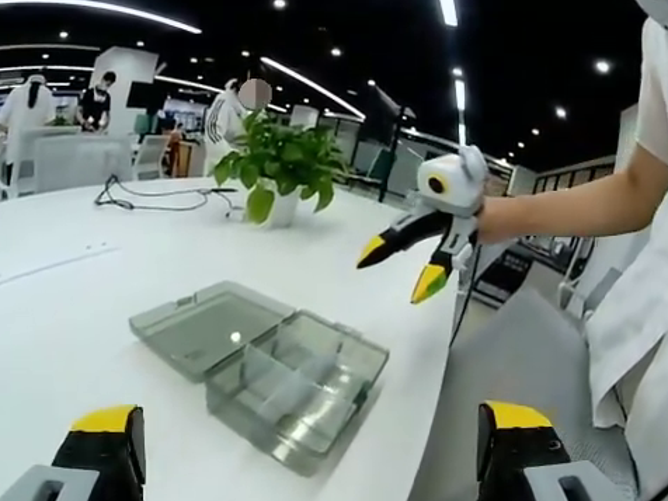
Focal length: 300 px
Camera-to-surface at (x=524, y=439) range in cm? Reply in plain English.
Roughly 6.5 cm.
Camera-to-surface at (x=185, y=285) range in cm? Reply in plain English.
Roughly 39.8 cm.
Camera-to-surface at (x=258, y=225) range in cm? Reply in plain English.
Roughly 76.9 cm.
